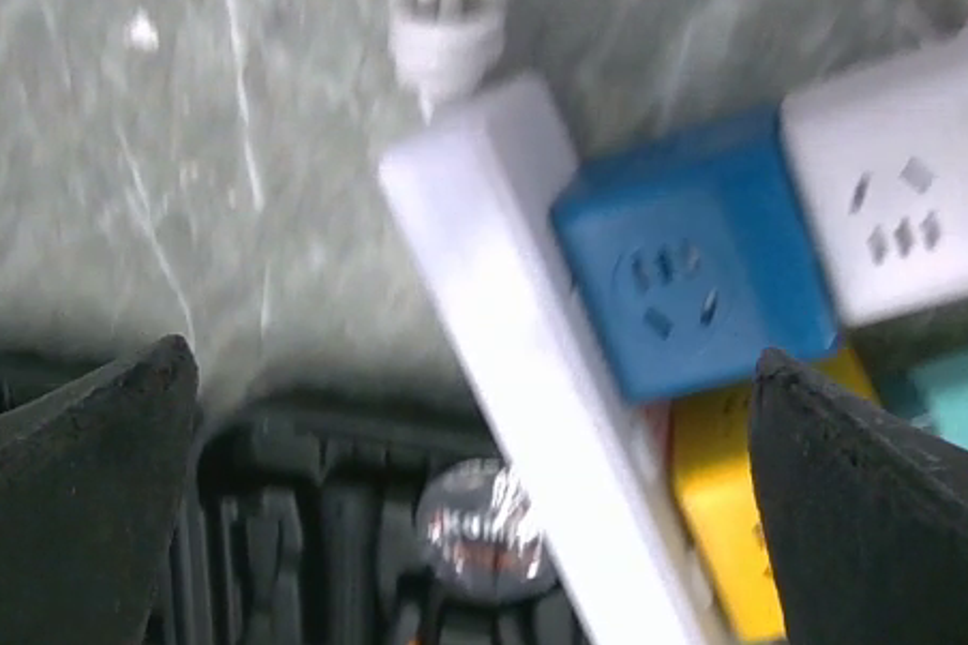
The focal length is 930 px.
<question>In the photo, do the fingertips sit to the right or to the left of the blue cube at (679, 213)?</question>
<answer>left</answer>
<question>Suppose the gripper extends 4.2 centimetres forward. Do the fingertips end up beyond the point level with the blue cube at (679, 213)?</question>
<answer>no</answer>
